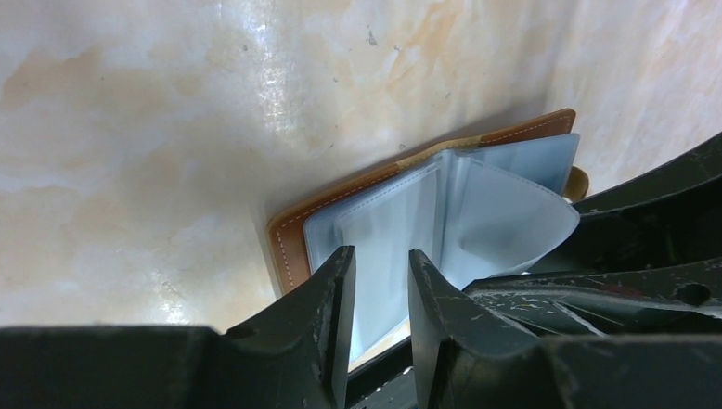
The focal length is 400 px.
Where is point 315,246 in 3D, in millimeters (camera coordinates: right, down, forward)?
(-17, 16, 150)

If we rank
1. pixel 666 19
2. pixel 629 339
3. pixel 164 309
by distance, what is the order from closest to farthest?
pixel 629 339
pixel 164 309
pixel 666 19

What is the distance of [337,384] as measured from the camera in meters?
0.101

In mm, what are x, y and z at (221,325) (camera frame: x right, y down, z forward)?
(-53, 47, 156)

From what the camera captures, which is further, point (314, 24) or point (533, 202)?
point (533, 202)

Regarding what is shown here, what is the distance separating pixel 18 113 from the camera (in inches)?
3.60

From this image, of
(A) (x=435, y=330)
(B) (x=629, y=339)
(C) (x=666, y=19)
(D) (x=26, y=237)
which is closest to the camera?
(B) (x=629, y=339)

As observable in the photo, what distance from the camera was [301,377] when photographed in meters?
0.058

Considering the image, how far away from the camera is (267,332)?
7.3 cm

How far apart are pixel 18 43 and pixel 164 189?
0.149 feet

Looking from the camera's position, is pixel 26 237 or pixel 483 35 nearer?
pixel 26 237

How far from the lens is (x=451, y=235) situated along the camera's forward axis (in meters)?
0.192

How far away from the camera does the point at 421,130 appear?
16.5 centimetres

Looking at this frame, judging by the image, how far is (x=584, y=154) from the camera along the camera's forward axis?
26.4 cm

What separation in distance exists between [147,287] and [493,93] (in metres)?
0.158

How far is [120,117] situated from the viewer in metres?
0.103

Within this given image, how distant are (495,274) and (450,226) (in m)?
0.030

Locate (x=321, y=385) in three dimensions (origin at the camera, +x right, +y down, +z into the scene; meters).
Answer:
(-0.007, 0.034, 0.076)

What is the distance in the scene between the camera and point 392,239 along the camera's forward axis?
0.571 feet

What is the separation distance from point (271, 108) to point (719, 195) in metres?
0.176

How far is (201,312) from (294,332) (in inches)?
3.43

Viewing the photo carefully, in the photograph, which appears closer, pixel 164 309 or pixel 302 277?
pixel 164 309
